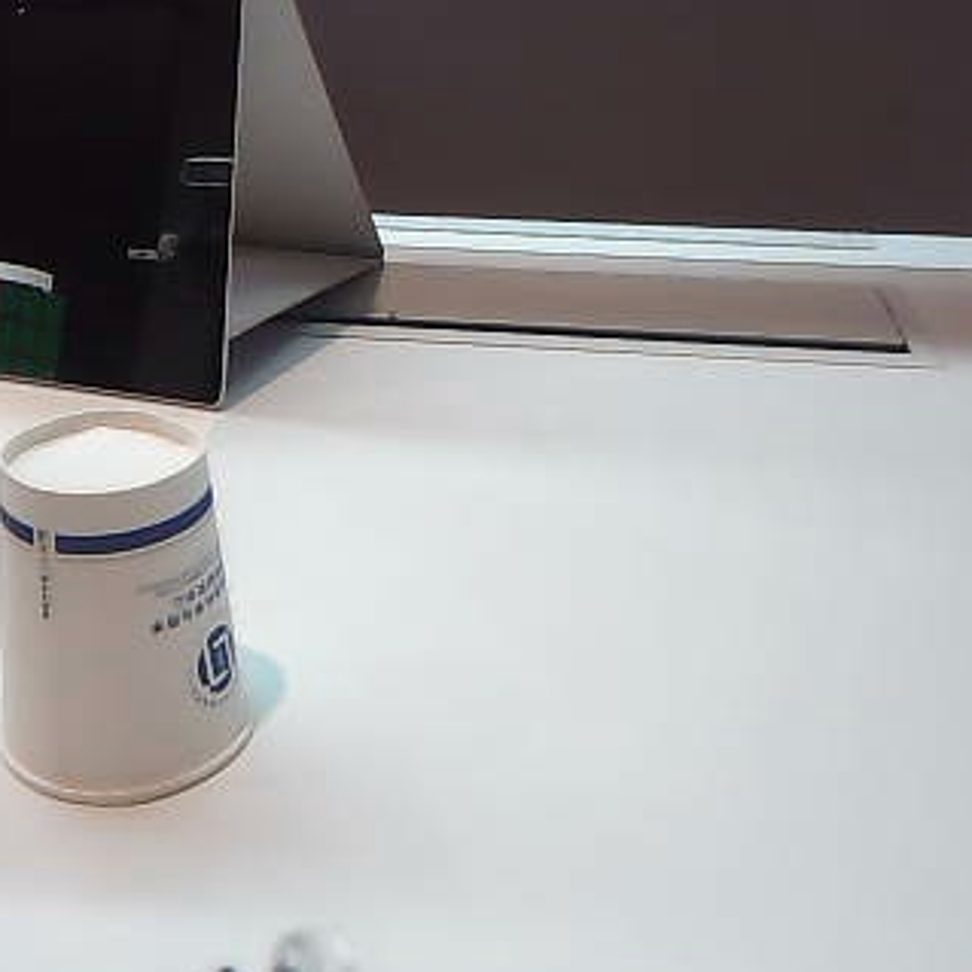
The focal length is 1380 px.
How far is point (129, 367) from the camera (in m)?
0.60
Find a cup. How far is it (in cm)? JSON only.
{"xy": [120, 653], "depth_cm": 35.1}
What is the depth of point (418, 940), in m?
0.32
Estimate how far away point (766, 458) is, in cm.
55.2
